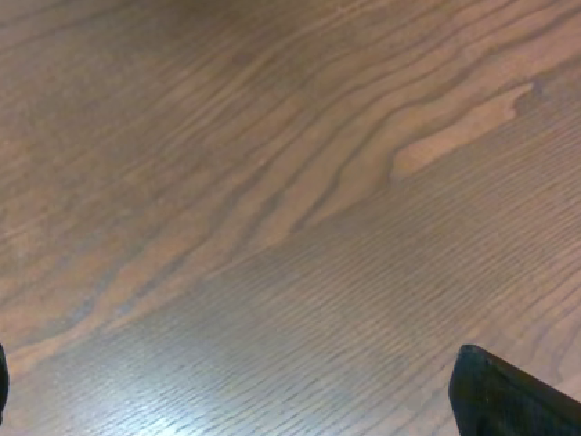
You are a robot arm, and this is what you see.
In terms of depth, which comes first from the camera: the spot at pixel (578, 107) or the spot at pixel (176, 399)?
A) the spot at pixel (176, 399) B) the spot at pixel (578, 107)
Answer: A) the spot at pixel (176, 399)
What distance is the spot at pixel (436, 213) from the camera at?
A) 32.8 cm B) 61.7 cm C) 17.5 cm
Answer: A) 32.8 cm
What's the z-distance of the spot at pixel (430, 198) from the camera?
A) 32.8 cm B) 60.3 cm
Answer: A) 32.8 cm
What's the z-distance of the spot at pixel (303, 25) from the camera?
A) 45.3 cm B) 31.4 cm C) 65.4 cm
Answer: B) 31.4 cm
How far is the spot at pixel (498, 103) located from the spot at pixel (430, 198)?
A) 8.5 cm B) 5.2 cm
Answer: A) 8.5 cm
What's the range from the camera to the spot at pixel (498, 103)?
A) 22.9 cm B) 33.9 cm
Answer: B) 33.9 cm
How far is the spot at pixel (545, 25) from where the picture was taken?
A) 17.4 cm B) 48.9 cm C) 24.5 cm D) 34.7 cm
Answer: D) 34.7 cm
